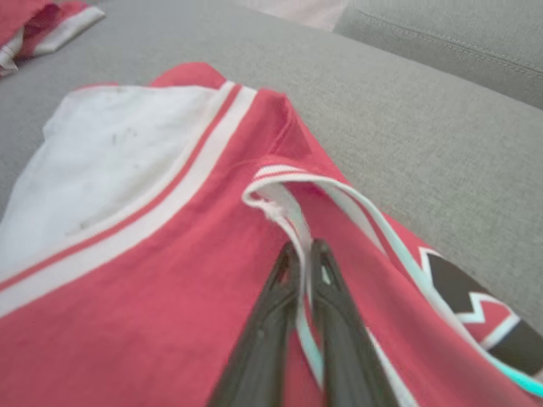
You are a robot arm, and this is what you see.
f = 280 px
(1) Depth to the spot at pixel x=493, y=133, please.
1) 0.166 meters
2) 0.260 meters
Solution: 1)
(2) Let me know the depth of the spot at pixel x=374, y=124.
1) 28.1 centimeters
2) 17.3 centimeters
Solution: 2)
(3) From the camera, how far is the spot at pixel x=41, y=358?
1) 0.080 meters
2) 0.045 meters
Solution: 1)
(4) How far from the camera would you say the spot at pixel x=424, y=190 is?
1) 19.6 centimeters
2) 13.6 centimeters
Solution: 2)
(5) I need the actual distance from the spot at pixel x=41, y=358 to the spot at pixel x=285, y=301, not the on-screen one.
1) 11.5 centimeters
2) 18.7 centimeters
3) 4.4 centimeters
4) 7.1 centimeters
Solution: 4)
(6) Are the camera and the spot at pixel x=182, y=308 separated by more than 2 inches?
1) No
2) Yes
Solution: 2)
